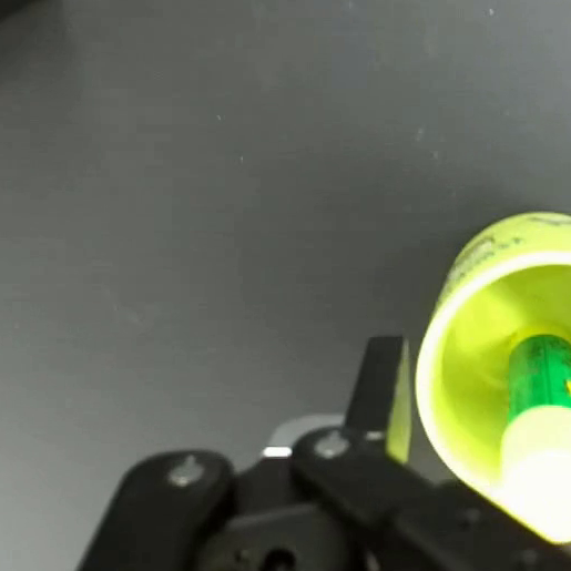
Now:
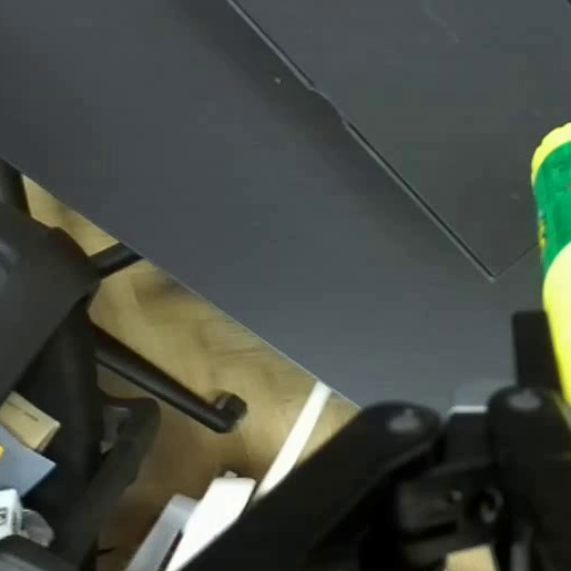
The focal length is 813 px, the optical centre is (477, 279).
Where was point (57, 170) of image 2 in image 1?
out of view
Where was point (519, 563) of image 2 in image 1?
on the gripper
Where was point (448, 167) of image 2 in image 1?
out of view
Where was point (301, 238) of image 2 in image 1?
out of view
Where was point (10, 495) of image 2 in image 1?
out of view
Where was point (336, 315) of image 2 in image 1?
out of view
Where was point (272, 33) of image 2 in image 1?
out of view
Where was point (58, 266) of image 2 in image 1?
out of view
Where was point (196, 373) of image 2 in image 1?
out of view
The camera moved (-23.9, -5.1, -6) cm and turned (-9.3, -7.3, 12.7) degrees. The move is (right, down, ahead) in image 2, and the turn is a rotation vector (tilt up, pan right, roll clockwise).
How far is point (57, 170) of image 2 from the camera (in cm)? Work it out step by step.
Match in image 1: out of view, so can't triangulate
Depth by eye ≈ 43.2 cm
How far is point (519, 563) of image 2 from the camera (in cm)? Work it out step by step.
Match in image 1: it moves with the camera, so can't triangulate
Depth by eye ≈ 10.7 cm
